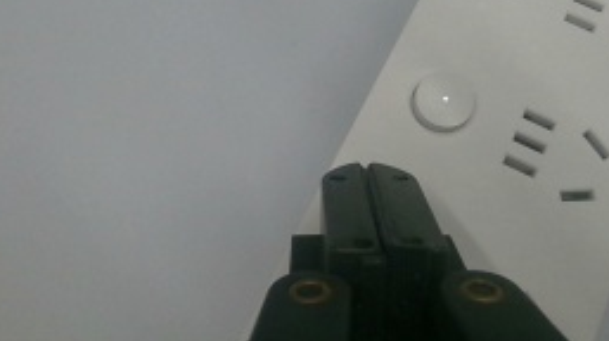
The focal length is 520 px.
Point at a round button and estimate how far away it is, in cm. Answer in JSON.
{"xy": [444, 103], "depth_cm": 11.9}
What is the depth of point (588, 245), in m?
0.111
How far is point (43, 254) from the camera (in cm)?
14.2
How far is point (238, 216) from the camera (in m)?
0.145
